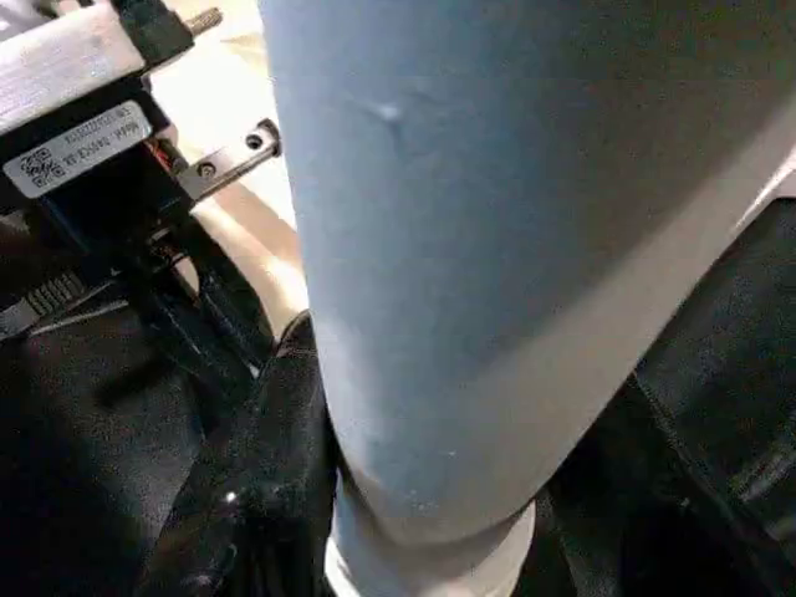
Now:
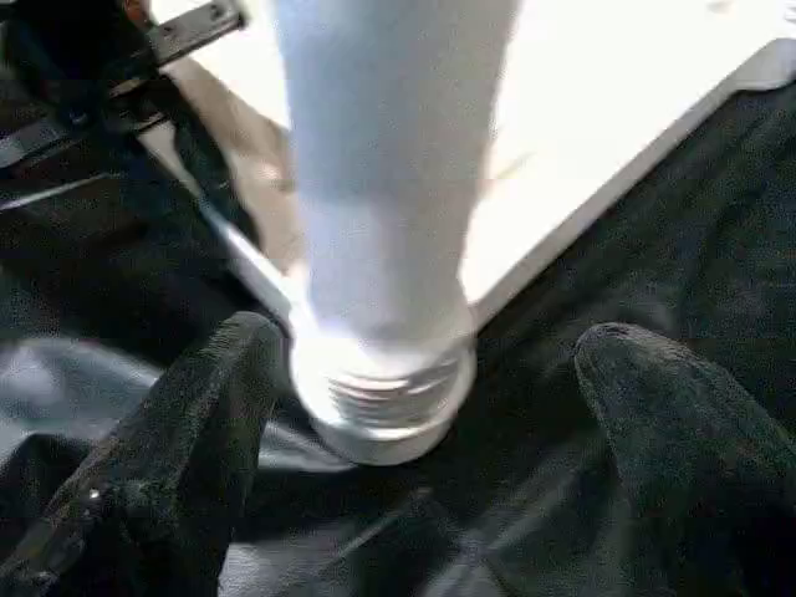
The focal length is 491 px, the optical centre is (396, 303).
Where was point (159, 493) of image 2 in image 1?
on the gripper
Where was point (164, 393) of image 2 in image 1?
on the gripper
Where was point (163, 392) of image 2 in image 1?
on the gripper
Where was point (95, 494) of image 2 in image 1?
on the gripper
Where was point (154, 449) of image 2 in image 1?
on the gripper
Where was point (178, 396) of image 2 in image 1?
on the gripper
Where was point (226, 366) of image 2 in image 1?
on the gripper
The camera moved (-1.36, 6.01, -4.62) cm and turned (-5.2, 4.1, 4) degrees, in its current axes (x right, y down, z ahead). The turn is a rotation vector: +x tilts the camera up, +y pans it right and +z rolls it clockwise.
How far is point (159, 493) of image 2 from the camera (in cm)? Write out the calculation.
In image 1: it moves with the camera, so can't triangulate
Estimated depth ≈ 5.8 cm
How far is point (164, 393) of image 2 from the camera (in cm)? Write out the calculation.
In image 1: it moves with the camera, so can't triangulate
Estimated depth ≈ 7.1 cm
